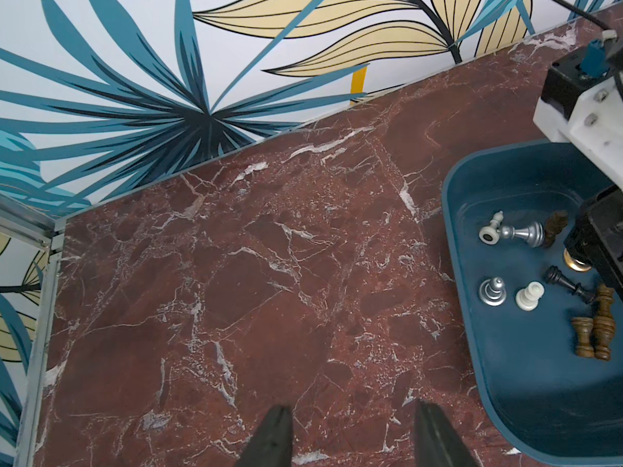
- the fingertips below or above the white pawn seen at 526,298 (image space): below
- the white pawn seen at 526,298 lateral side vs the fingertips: right
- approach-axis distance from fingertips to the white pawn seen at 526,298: 20.0cm
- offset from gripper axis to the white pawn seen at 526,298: right 16.5cm; down 12.3cm
